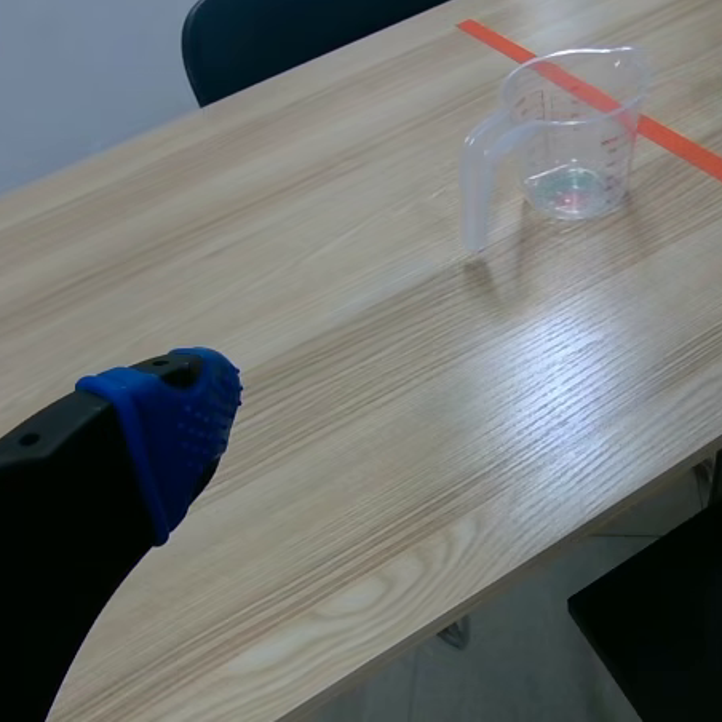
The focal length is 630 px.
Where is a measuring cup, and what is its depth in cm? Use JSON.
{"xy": [545, 123], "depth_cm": 37.6}
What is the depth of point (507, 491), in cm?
32.1
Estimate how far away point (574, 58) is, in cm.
42.0
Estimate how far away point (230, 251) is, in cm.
49.2
